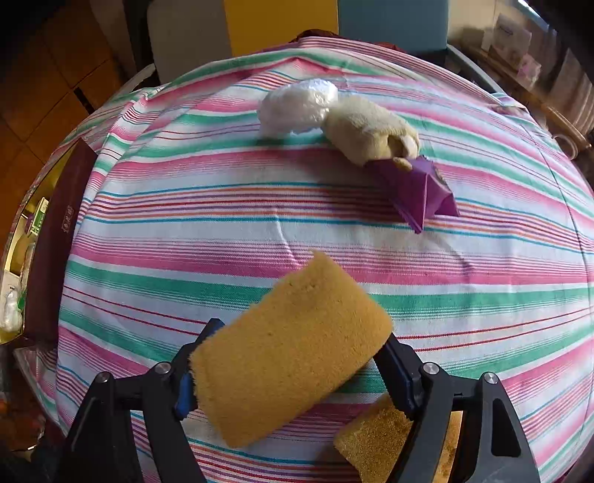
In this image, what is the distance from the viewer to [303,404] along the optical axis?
0.228 ft

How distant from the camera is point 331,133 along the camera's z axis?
14.9 centimetres

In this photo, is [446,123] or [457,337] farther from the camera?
[446,123]

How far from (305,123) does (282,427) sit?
191mm

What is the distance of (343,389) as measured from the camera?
105 mm

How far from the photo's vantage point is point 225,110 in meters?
0.20

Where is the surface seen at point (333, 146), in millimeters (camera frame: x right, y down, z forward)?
(31, -92, 169)

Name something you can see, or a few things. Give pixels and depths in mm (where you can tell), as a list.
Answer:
- yellow sponge (290, 357): 75 mm
- gold box (56, 242)
- purple wrapper (420, 193): 114 mm
- cream plush toy (368, 130): 124 mm
- white plush toy (297, 108): 130 mm
- striped sheet (223, 238): 146 mm

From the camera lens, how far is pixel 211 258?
0.14 metres

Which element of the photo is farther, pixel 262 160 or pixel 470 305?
pixel 262 160

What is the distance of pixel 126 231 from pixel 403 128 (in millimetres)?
229

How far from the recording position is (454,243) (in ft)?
0.43

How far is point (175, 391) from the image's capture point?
0.201 ft

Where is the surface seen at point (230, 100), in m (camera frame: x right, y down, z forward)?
(-0.072, -0.177, 0.201)

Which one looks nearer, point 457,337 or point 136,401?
point 136,401

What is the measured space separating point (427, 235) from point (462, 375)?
95 mm

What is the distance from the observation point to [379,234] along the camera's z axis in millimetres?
137

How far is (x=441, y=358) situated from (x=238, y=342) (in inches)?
4.44
